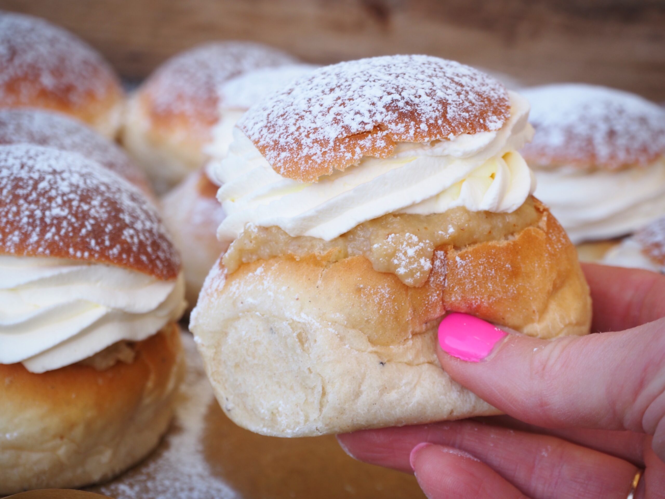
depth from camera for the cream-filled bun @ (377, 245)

8.0 inches

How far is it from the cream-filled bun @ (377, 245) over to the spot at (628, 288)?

3.6 inches

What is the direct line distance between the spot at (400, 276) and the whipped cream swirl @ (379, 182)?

0.8 inches

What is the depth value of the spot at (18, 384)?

9.0 inches

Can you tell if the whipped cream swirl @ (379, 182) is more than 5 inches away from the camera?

yes

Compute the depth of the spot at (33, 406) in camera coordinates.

9.0 inches

